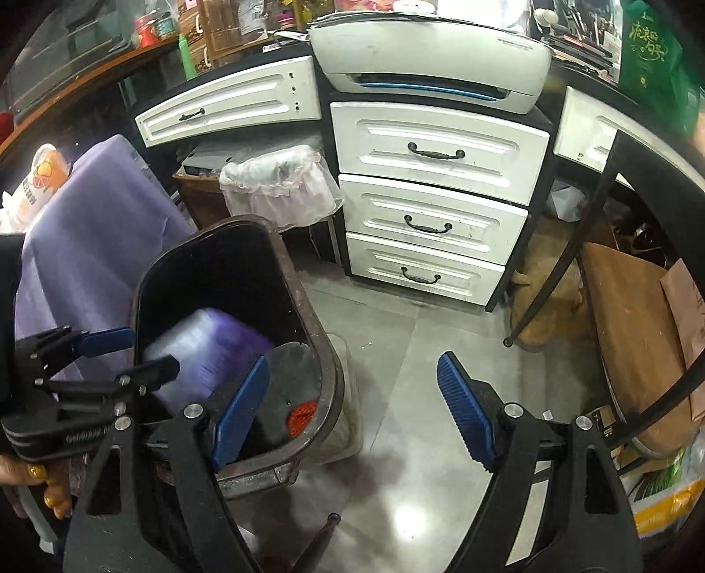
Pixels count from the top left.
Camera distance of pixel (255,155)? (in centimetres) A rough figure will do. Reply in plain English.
Along the camera's viewing axis, pixel (255,155) is 68 centimetres out.
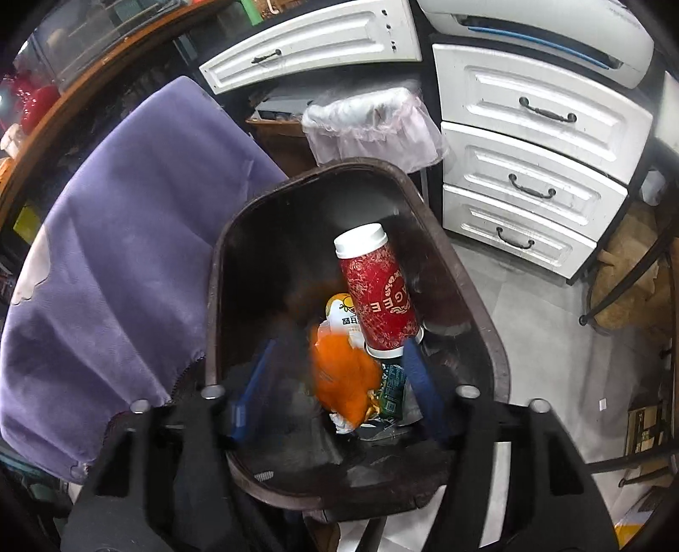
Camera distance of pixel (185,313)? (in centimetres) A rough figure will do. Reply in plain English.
Along the camera's viewing axis, pixel (185,313) is 20 centimetres out.
